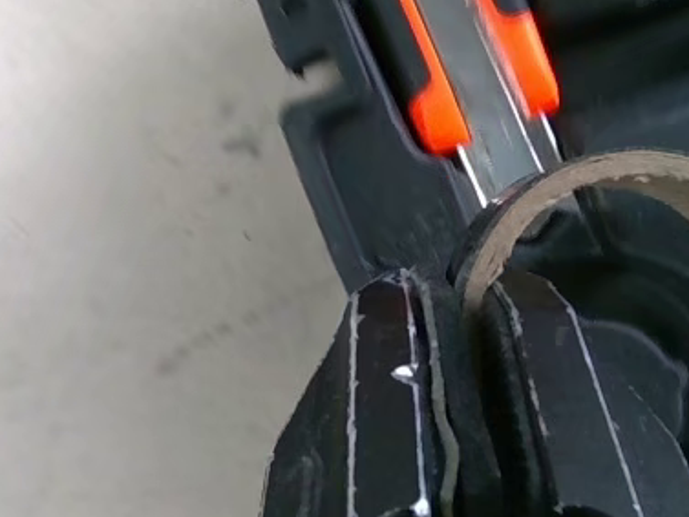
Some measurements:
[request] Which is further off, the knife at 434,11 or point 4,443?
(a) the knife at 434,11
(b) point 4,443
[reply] (b)
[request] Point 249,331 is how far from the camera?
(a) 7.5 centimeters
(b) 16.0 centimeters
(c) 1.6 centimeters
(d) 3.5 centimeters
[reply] (b)
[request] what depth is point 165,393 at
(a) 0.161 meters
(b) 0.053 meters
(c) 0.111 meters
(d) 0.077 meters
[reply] (a)
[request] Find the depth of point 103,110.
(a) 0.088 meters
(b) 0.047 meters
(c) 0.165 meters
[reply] (c)
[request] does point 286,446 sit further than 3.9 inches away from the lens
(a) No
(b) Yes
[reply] (a)
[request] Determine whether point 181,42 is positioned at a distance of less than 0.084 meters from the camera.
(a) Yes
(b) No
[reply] (b)
